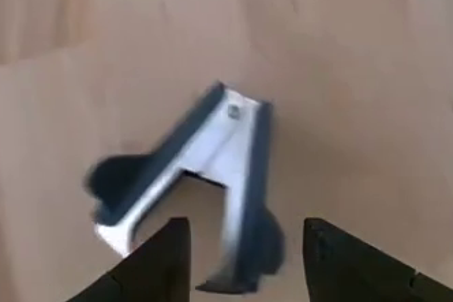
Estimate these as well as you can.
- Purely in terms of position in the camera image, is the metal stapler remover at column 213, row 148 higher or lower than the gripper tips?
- In the camera image, the metal stapler remover at column 213, row 148 appears higher than the gripper tips.
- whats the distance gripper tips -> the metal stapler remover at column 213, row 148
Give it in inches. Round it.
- 1 in from the fingertips.
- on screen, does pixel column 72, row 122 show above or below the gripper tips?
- In the camera image, pixel column 72, row 122 is above the gripper tips.
